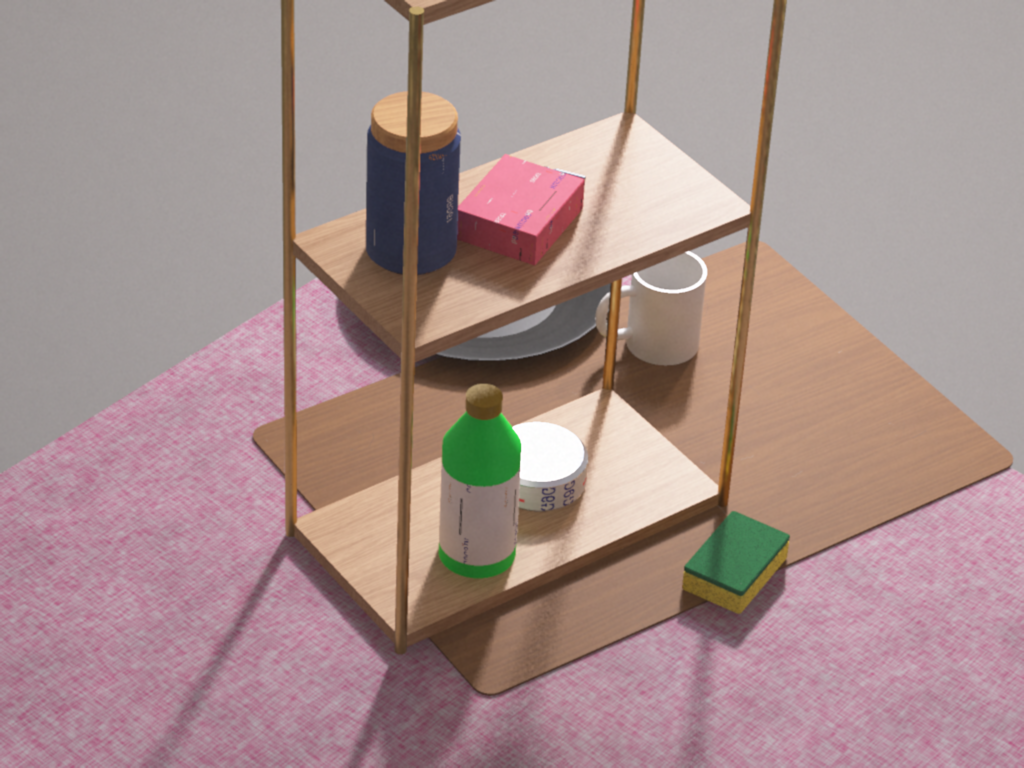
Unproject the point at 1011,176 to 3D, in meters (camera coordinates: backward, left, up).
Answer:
(-4.147, -0.692, 0.287)

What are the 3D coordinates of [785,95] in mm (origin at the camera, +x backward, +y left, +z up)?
(-4279, -391, 412)

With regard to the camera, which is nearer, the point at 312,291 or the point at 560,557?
the point at 560,557

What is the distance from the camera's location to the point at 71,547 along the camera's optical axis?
8.322 ft

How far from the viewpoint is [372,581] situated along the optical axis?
2.496 metres

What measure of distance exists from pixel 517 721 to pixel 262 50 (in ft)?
6.842

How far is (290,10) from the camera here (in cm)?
221.9

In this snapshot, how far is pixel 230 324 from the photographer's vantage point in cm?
382.1

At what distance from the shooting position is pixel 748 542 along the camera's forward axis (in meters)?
2.533

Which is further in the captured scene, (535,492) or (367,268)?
(535,492)

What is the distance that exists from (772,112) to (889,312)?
158.3 centimetres

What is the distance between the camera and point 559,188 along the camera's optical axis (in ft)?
7.785

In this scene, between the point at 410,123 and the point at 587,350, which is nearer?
the point at 410,123

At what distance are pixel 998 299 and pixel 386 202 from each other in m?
1.804

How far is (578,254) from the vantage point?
2.356 metres

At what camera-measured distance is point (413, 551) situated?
8.287 feet

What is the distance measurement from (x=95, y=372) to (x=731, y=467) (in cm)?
135.8
